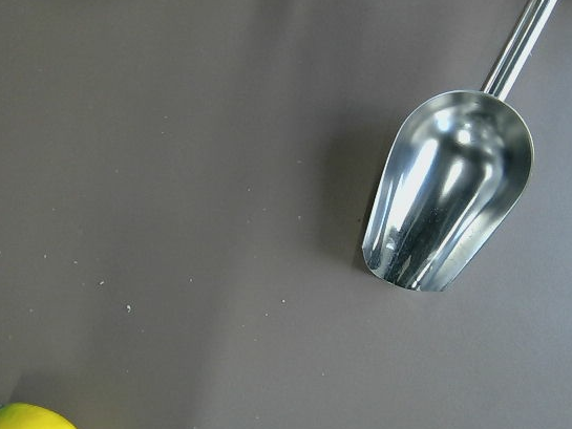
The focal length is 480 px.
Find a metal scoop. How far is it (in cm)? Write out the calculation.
Position in the image: (456, 174)
Opposite edges: (423, 103), (533, 158)
Span in the image = √((533 - 423)² + (158 - 103)²) = 123 px
Physical span ≈ 8.3 cm
Depth = focal length · physical span / span in the image = 480 · 8.3 / 123 = 32.4 cm
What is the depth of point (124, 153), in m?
0.362
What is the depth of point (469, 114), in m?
0.340
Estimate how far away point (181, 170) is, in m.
0.363
